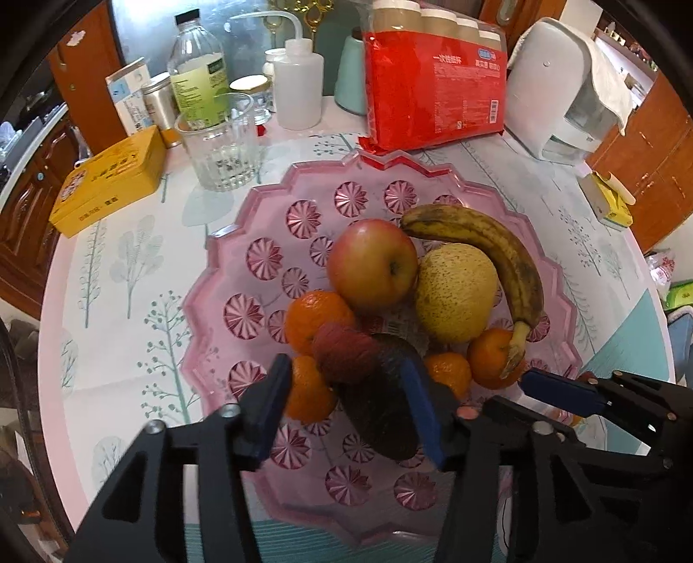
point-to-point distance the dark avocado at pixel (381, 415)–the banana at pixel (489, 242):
14 cm.
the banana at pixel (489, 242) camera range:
18 cm.
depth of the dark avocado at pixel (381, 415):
13 cm.
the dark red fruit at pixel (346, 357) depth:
13 cm.
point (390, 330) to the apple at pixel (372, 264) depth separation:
5 cm.
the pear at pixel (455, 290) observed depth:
16 cm.
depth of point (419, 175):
20 cm.
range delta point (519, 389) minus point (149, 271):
-5 cm.
